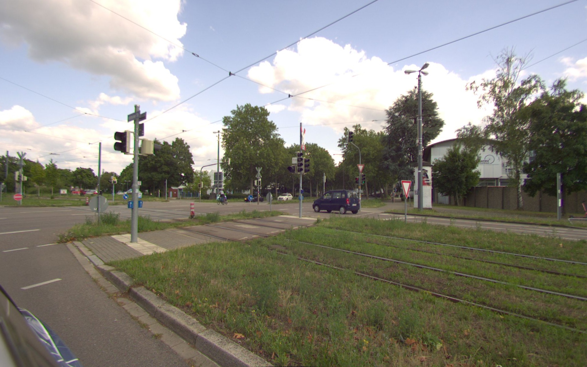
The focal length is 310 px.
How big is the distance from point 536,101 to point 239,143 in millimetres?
40744

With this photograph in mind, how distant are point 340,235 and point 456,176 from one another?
30.2 m

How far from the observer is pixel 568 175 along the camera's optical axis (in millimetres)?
20038

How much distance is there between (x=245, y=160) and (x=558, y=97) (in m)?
42.4

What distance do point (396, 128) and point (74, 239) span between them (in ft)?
154

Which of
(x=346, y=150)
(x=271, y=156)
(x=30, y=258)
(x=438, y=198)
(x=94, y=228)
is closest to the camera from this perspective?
(x=30, y=258)

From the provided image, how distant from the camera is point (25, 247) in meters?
7.68

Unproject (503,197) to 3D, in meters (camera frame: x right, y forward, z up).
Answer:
(21.73, 30.90, -1.48)

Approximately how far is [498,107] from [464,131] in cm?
318

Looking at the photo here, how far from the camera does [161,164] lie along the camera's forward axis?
200 ft

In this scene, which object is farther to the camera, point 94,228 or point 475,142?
point 475,142

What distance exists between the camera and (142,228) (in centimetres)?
1031

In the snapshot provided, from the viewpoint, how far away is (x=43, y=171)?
53748 millimetres

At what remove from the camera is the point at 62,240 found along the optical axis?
828cm

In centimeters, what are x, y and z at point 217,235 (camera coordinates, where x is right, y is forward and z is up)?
(-240, 1022, -171)

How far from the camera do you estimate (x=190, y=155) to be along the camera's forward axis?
6725cm

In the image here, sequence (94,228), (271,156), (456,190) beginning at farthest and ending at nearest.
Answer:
(271,156)
(456,190)
(94,228)

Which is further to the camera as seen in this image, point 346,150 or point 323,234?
point 346,150

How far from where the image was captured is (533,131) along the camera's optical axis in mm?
24661

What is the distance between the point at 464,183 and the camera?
34.3 meters

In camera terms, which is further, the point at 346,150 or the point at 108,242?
the point at 346,150

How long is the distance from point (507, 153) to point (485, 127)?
3.74 meters

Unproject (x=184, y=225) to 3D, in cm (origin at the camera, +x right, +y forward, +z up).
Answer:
(-441, 1289, -175)
